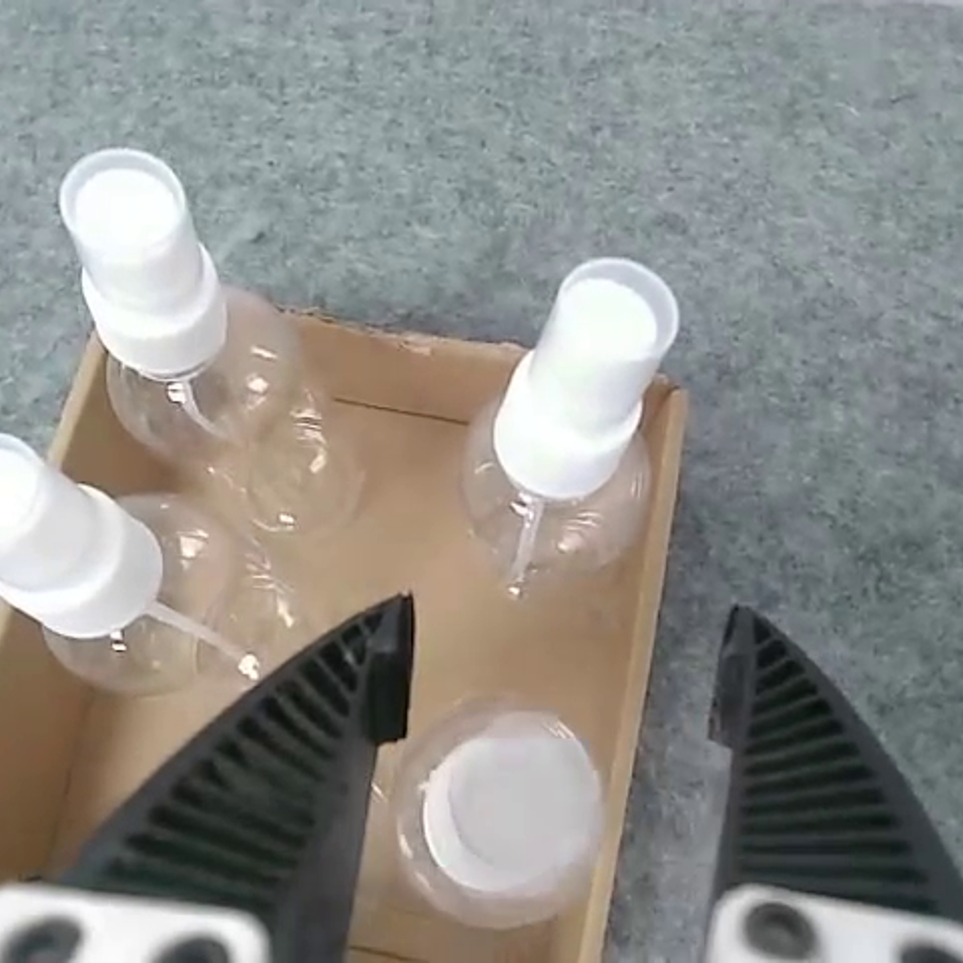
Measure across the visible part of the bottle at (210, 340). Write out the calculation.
Physical size ≈ 3.9 cm
Opposite edges: (109, 391), (274, 309)
Size in the image = √((274 - 109)² + (391 - 309)²) = 184 px
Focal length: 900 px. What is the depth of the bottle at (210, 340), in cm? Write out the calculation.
Distance = focal length · physical size / size in the image = 900 · 3.9 / 184 = 19.1 cm
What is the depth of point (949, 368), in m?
0.287
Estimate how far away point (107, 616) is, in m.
0.160
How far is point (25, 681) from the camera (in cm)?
23.6
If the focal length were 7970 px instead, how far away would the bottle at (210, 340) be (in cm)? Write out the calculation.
Distance = focal length · physical size / size in the image = 7970 · 3.9 / 184 = 168.9 cm
